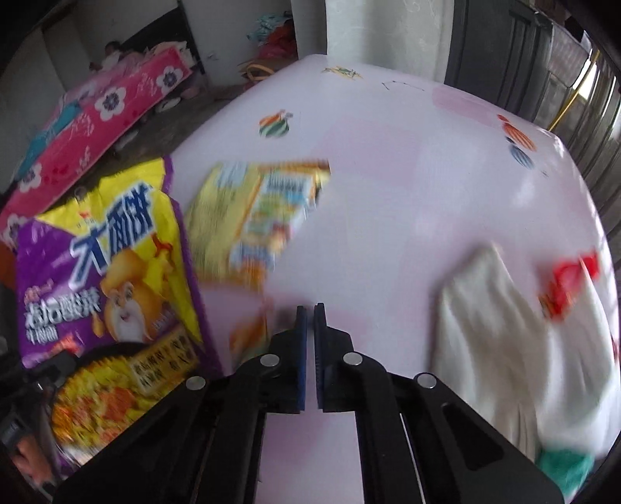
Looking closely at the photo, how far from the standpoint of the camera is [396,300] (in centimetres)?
12.8

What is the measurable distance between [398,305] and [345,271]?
3.7 cm

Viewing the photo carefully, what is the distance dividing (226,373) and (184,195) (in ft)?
0.488

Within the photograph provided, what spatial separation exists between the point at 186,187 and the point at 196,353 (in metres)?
0.143

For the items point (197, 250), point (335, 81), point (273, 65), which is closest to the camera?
point (197, 250)

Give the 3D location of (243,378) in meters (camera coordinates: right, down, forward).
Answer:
(-0.021, 0.039, 0.068)

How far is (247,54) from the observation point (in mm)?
1171

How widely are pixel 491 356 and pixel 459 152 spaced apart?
19.1cm

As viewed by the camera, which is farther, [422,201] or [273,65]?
[273,65]

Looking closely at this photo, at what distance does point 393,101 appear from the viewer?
0.243m

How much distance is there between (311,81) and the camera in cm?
28.4

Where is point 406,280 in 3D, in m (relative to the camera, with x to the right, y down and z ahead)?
(0.058, 0.014, 0.133)

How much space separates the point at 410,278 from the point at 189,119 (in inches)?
67.89

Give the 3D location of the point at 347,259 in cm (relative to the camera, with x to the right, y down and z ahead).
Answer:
(2.4, 0.2, 14.3)

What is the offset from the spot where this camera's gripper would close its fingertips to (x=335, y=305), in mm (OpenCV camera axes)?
(14, -9, 1)

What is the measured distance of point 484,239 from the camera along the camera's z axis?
14.1 centimetres

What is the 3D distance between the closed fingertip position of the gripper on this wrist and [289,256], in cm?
4.2

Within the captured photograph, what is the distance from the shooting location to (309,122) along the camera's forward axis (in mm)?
219

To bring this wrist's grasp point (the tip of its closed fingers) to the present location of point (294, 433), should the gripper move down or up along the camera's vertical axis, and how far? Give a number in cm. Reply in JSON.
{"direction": "down", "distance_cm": 5.4}

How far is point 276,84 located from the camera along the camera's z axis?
286 millimetres

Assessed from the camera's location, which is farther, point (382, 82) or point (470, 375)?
point (382, 82)

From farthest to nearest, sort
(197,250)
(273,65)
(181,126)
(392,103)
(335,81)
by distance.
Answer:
(181,126) > (273,65) > (335,81) > (392,103) > (197,250)

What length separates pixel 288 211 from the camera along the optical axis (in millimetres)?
144

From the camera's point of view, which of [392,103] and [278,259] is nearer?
[278,259]

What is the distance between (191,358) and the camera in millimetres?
110

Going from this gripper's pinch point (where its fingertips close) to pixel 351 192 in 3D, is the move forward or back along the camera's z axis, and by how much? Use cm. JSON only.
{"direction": "forward", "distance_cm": 3.9}

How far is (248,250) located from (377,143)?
15.3 cm
